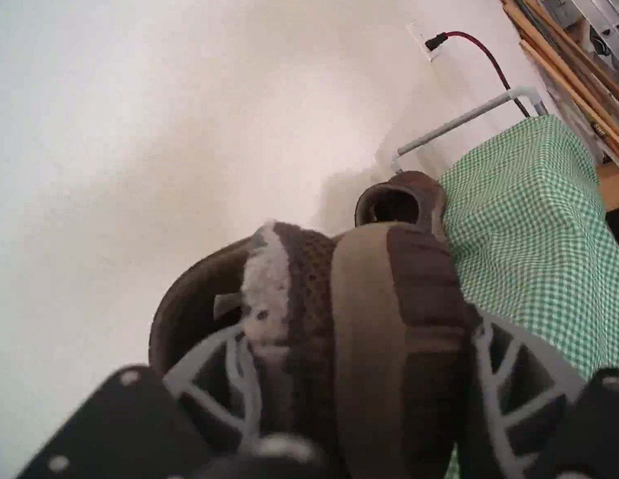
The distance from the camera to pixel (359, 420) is 3.8 inches.
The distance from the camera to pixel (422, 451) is 3.9 inches.
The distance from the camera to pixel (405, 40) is 35.5 inches.
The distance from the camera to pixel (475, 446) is 3.1 inches.
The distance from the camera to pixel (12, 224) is 15.4 inches.
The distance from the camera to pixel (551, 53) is 55.1 inches.
